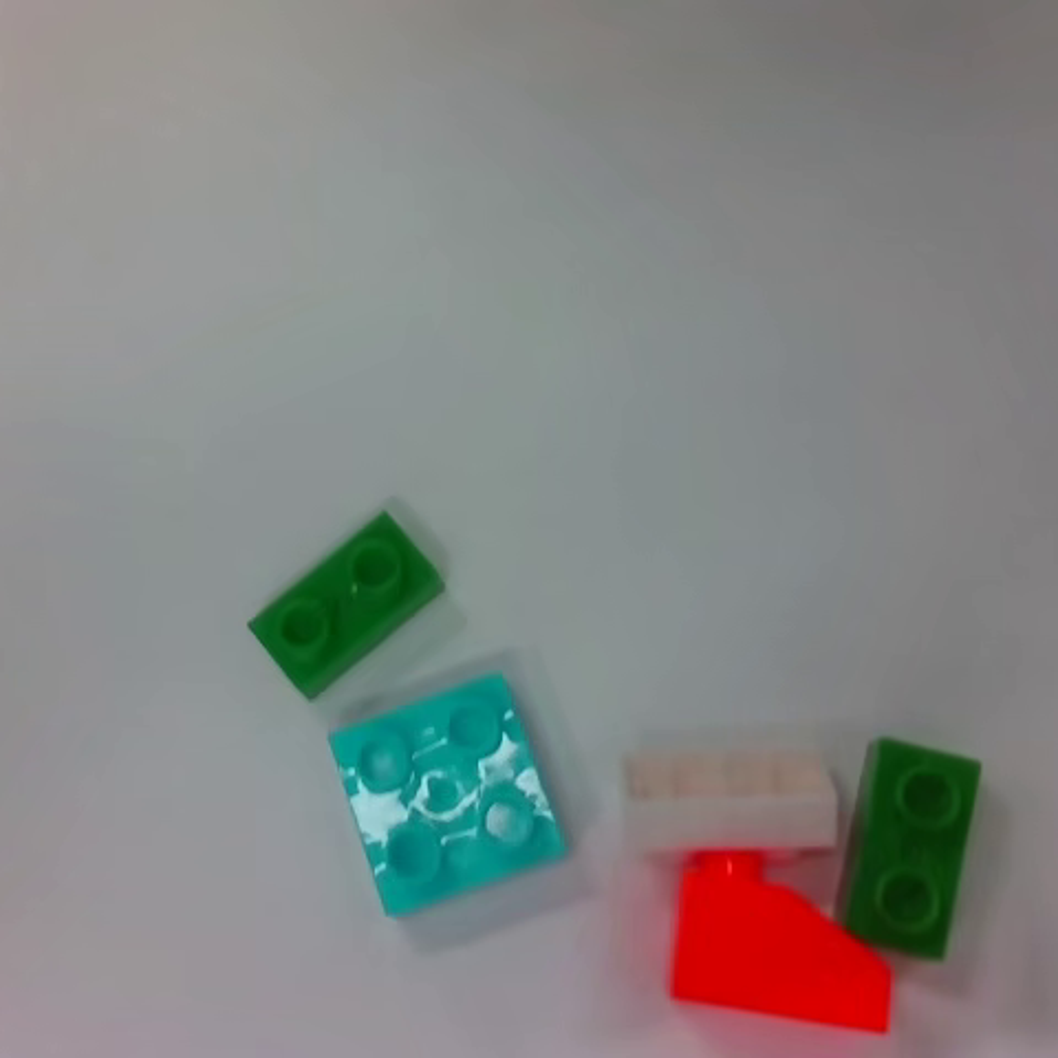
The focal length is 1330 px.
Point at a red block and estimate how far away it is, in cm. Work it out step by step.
Pixel: (776, 955)
Edges: (675, 919), (877, 954)
Span in the image = √((877 - 675)² + (954 - 919)²) = 205 px
True span ≈ 3.0 cm
Depth = focal length · true span / span in the image = 1330 · 3.0 / 205 = 19.5 cm
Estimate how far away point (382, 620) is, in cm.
22.6
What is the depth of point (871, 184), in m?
0.244
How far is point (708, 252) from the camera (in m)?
0.244
